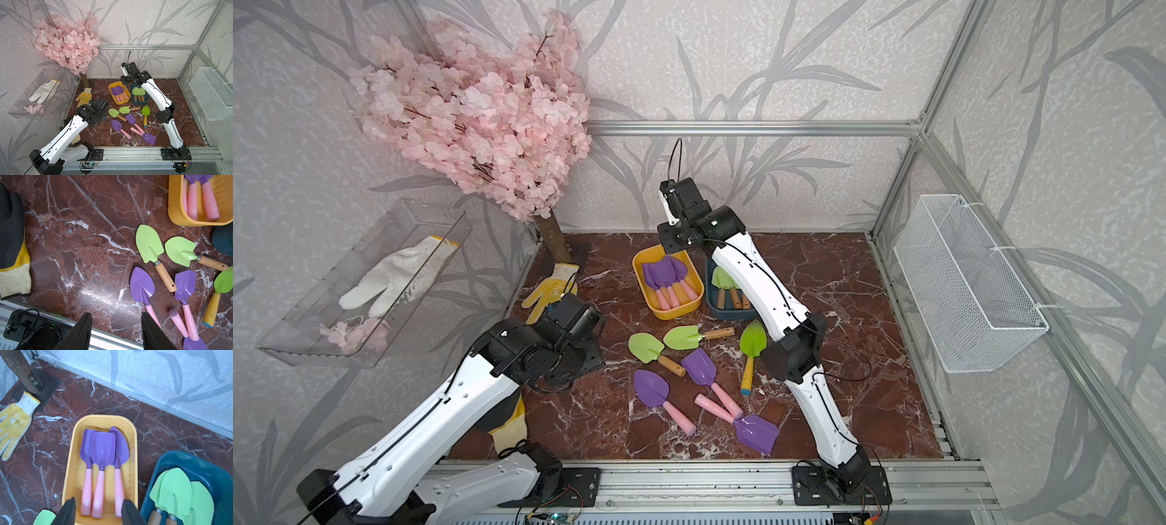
The z-distance from the camera to the yellow-orange rounded plastic tub at (134, 442) is 322 millimeters.
Projected onto the approach axis, the distance from the fingertips to the dark teal tub at (230, 480) comes to 143 millimeters.
The side of the gripper that the dark teal tub at (230, 480) is on is the right.
The lateral shift required before the jaws line up with the yellow-orange rounded plastic tub at (134, 442) is 88 millimeters to the right.
